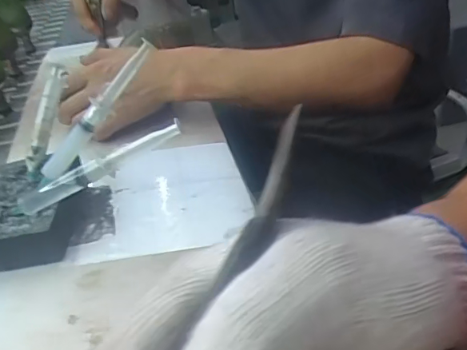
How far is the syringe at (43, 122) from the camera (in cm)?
45.7
